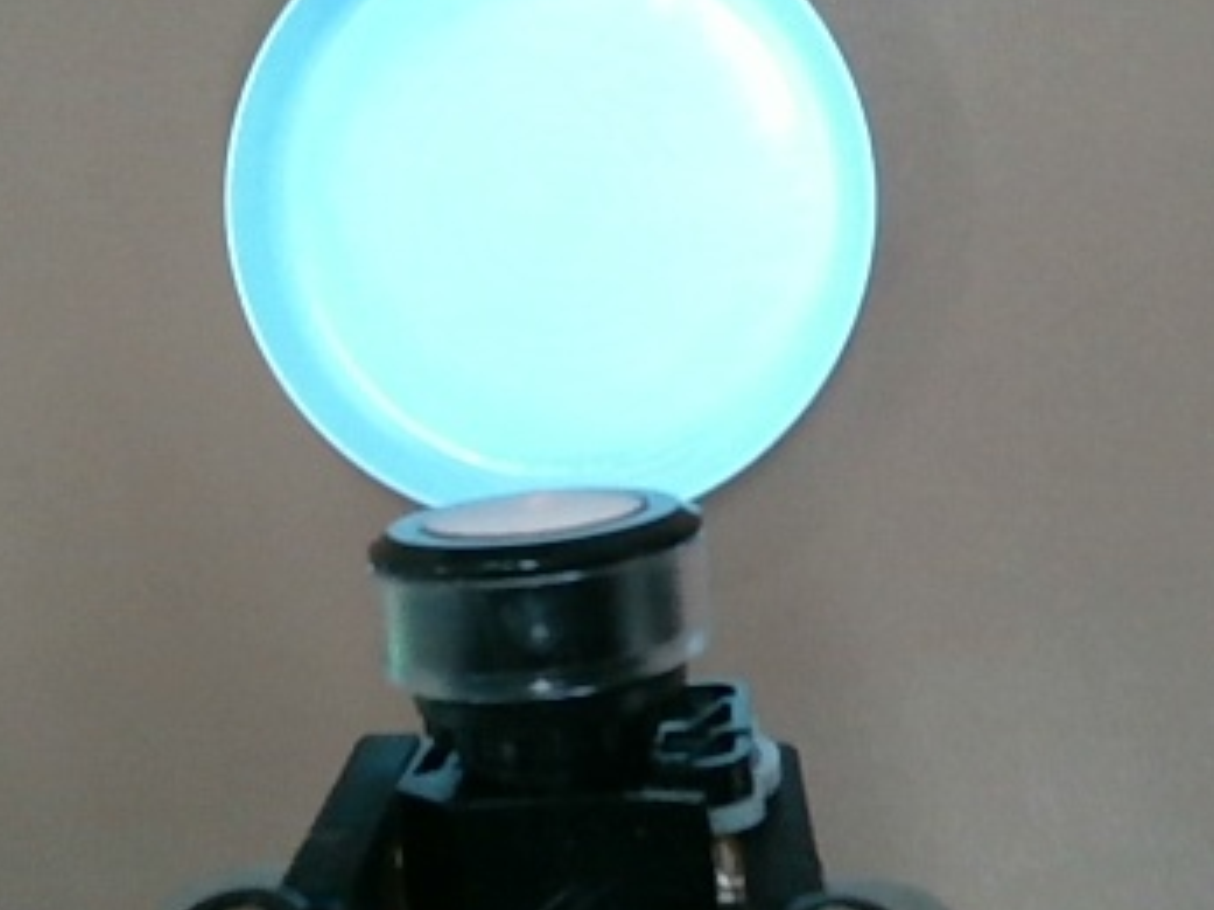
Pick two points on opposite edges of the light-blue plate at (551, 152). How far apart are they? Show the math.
Real size ≈ 18.6 cm
Opposite edges: (227, 194), (871, 176)
Size in pixels = √((871 - 227)² + (194 - 176)²) = 644 px
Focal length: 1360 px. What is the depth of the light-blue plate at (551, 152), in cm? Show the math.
Distance from the camera = focal length × real size / size in pixels = 1360 × 18.6 / 644 = 39.3 cm
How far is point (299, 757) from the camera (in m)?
0.426
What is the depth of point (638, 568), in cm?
13.3
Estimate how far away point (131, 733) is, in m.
0.428
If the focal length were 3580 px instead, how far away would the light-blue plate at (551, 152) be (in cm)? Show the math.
Distance from the camera = focal length × real size / size in pixels = 3580 × 18.6 / 644 = 103.4 cm
